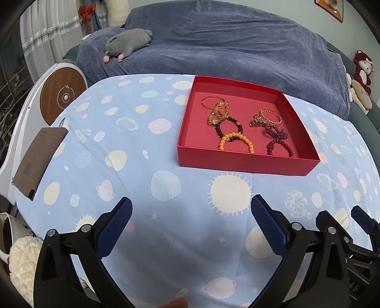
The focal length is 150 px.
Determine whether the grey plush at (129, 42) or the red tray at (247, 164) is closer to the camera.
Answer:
red tray
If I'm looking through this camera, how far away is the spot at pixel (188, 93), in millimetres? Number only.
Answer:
367
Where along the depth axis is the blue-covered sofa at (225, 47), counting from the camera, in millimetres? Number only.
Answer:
879
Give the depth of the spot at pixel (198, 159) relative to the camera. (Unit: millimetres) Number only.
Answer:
208
